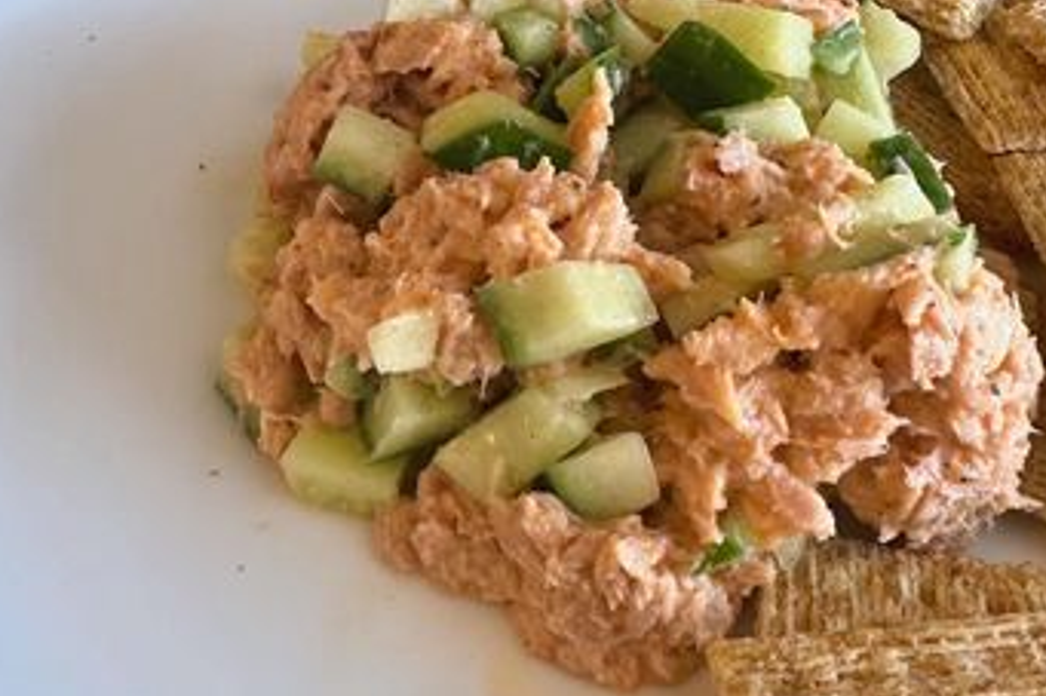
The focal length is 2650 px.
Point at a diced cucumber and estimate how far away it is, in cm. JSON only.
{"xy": [565, 311], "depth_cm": 29.5}
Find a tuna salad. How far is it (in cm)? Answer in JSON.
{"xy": [621, 298], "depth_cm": 29.8}
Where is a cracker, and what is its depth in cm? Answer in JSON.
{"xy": [915, 590], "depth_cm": 29.8}
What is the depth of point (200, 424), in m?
0.313
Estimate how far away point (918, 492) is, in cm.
29.7
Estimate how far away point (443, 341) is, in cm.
29.8
